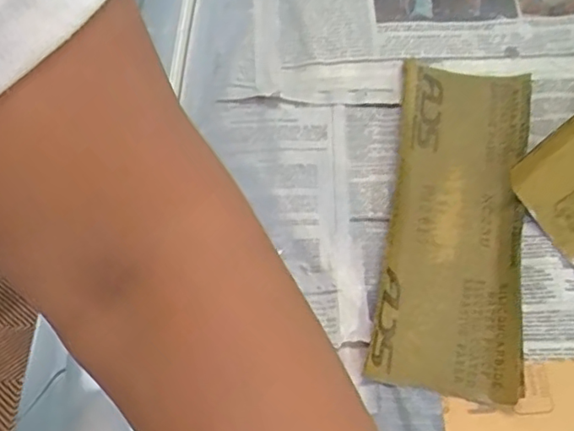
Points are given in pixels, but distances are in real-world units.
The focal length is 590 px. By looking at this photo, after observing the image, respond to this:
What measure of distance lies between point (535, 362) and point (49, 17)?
31.9cm

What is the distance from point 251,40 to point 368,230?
178 mm

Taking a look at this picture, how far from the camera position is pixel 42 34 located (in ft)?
0.568

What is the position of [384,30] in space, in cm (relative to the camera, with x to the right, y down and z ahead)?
(7.5, -14.2, 45.3)

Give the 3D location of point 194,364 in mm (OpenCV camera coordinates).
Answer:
(-30, 49, 194)

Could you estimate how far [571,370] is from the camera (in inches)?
13.83

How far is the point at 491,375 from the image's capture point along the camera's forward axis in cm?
34.8

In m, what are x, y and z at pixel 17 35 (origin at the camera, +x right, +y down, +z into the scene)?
(-0.077, -0.051, 0.170)

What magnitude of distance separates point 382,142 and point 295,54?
0.325ft

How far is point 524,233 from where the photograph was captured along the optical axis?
1.239 feet

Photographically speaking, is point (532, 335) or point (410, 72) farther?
point (410, 72)

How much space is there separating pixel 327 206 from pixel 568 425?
0.193 metres

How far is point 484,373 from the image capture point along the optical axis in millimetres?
350

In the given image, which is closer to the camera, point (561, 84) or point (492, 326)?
point (492, 326)

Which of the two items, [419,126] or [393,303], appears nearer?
[393,303]

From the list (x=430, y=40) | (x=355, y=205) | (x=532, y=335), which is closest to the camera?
(x=532, y=335)

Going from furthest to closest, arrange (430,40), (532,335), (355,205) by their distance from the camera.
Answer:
(430,40), (355,205), (532,335)

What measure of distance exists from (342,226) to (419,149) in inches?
3.13

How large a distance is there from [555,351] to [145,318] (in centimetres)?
26.7

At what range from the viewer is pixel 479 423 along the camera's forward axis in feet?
1.124

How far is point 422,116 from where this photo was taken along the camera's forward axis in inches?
16.82

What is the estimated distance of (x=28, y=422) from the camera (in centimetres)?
47.8

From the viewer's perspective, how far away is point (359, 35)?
0.454 meters
